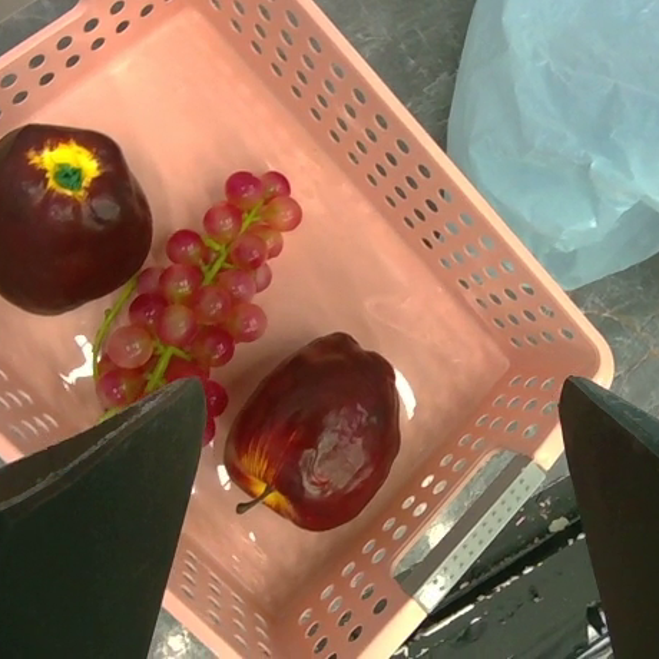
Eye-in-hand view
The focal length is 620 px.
**To crop this photo so the dark-red apple at column 321, row 430 is cut out but the round dark-red fruit at column 55, row 218 stays in, which side should be trimmed: left or right?
A: right B: left**
A

**If the image is covered over from the bottom upward, is the round dark-red fruit at column 55, row 218 hidden before the dark-red apple at column 321, row 430?
A: yes B: no**
B

**Suppose I flip the picture like a mirror. Where does the round dark-red fruit at column 55, row 218 land relative to the dark-red apple at column 321, row 430: left or right?
A: right B: left**
A

